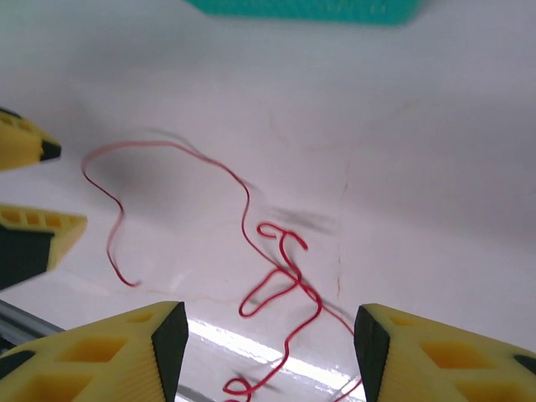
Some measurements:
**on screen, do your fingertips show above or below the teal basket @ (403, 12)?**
below

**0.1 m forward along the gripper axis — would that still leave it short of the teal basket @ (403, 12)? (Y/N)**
Y

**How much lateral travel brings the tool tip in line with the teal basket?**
0.09 m to the right

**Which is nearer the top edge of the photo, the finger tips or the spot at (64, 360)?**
the finger tips

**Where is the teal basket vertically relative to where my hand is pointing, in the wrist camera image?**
0.09 m up

